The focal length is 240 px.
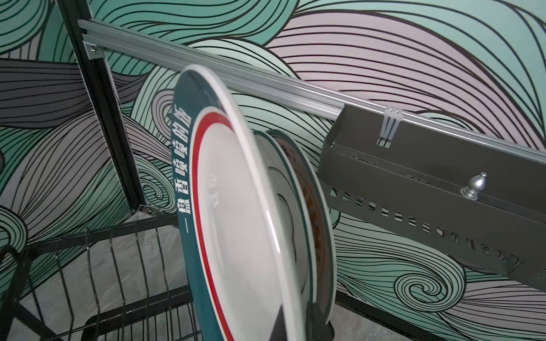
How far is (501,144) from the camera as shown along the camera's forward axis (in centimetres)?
25.0

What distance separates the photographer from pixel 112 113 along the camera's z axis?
0.553 meters

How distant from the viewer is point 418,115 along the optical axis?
0.286m

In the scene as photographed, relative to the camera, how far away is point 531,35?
0.220 metres

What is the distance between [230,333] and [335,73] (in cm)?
30.3

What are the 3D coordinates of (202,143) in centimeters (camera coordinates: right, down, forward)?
(-4.8, -1.8, 17.5)

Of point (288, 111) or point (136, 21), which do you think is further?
point (136, 21)

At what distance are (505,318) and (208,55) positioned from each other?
2.161 ft

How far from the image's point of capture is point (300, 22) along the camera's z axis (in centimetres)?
31.6

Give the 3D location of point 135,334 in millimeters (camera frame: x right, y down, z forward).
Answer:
(-43, 49, 79)

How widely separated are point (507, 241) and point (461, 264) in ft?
0.836

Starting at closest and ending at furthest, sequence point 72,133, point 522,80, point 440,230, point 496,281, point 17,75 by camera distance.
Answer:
point 440,230, point 522,80, point 496,281, point 17,75, point 72,133

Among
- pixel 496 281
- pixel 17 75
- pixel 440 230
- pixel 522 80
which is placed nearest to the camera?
pixel 440 230

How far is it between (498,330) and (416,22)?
20.51 inches

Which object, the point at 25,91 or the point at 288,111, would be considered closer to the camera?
the point at 288,111

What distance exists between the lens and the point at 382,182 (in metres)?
0.201

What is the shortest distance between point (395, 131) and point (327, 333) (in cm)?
27.6

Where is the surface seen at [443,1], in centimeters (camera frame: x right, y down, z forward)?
(18.1, -16.6, 24.1)

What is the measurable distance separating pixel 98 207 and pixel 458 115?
741 mm

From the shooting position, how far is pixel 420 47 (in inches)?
10.54

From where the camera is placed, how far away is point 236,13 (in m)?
0.350

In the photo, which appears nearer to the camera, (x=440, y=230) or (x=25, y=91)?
(x=440, y=230)

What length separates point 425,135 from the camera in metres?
0.273
